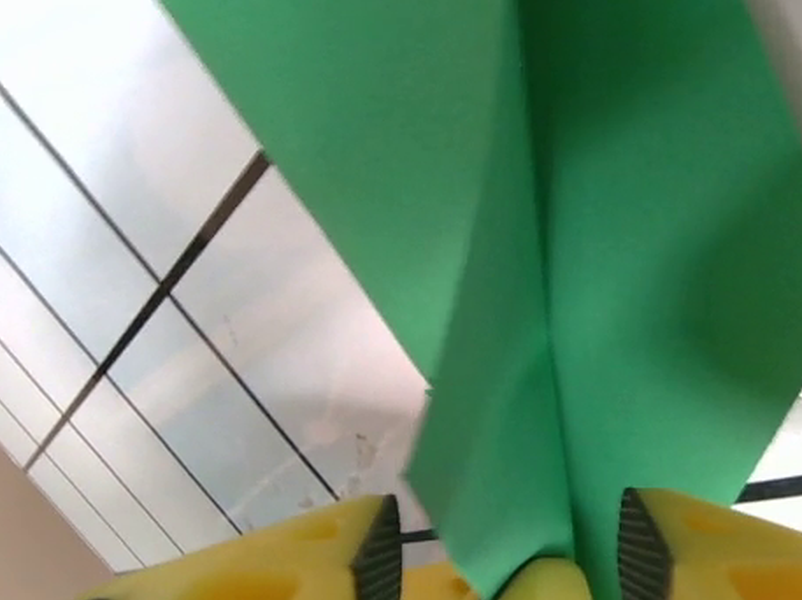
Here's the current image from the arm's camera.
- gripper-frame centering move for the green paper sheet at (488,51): left 3mm, then up 56mm
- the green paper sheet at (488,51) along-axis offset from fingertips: 37mm
